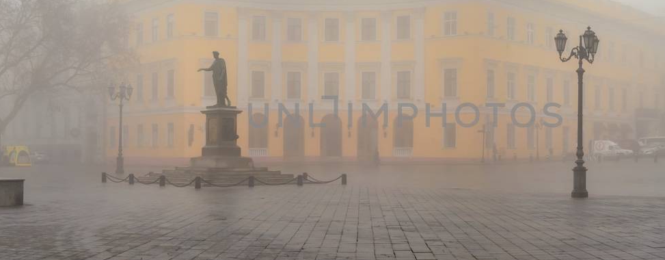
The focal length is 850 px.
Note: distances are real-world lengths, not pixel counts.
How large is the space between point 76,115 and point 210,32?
21.7 meters

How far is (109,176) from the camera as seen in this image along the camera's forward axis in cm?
3003

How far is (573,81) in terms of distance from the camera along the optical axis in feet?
212

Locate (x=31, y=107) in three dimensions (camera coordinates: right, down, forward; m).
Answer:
(-26.69, -2.01, 78.08)

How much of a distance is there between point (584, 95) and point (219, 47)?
28.0 metres

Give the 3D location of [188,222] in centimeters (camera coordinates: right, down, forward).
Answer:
(-220, 143, 1337)

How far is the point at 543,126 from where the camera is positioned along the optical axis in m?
59.8

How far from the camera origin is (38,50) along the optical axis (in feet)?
187

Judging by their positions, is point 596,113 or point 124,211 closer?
point 124,211

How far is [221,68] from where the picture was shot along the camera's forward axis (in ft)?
96.0

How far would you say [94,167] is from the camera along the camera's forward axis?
49623 mm

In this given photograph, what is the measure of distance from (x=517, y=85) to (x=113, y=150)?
30.0 meters

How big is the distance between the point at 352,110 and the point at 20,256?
48252 mm

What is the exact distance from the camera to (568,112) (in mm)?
63892

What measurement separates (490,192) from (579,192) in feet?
11.0

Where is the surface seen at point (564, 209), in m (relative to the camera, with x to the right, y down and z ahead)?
(4.33, 1.48, 15.57)

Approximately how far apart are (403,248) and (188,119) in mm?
46348

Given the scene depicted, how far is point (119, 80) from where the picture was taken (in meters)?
56.3

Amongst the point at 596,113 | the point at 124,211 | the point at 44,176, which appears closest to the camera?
the point at 124,211

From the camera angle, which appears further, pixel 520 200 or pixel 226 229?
pixel 520 200

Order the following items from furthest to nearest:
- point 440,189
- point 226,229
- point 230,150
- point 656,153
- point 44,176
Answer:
point 656,153 → point 44,176 → point 230,150 → point 440,189 → point 226,229

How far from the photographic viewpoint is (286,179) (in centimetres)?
2785

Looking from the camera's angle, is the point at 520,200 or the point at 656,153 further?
the point at 656,153
